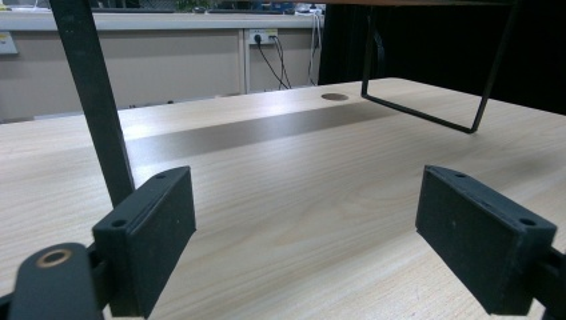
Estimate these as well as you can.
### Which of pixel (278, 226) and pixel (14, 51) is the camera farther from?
pixel (14, 51)

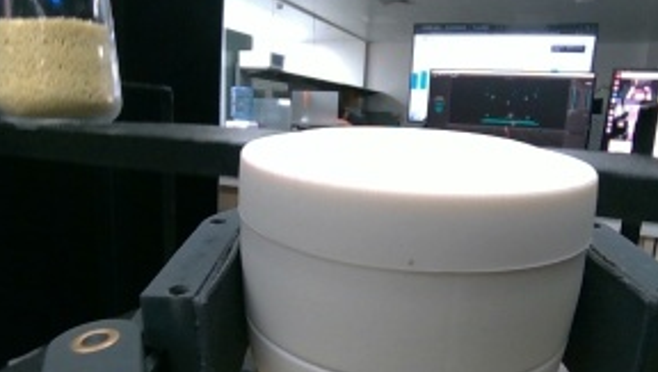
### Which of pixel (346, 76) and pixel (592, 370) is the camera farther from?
pixel (346, 76)

